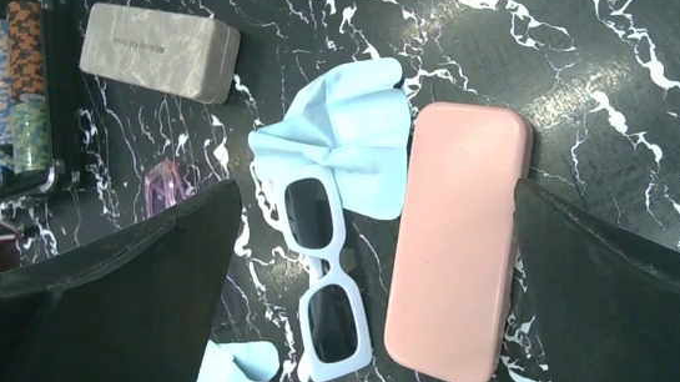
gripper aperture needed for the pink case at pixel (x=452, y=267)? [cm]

approximately 6.9 centimetres

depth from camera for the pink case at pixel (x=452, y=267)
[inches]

approximately 11.4 inches

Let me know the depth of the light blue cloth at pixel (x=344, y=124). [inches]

approximately 14.0 inches

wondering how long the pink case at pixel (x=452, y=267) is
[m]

approximately 0.162 metres

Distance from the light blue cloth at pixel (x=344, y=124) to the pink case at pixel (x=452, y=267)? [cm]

approximately 12.8 centimetres

